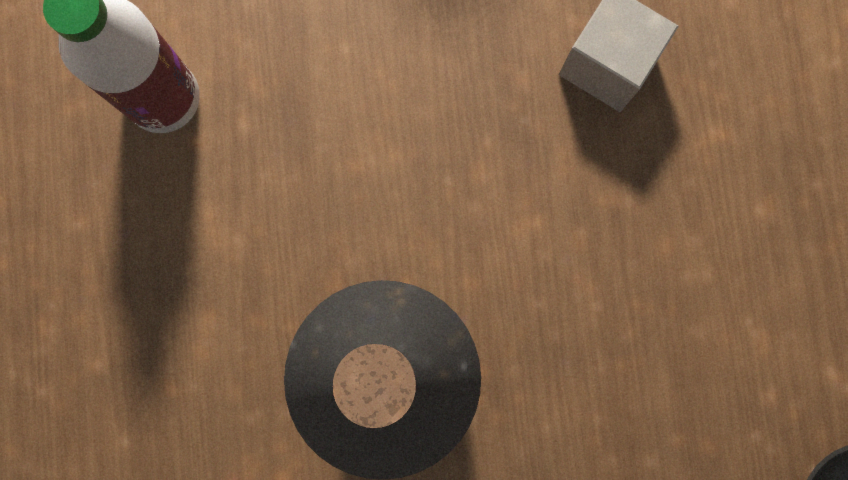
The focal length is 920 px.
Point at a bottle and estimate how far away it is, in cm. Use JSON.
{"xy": [124, 61], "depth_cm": 53.0}
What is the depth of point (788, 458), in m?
0.636
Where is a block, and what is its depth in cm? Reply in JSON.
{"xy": [617, 51], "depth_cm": 60.6}
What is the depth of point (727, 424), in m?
0.639
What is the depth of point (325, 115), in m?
0.663
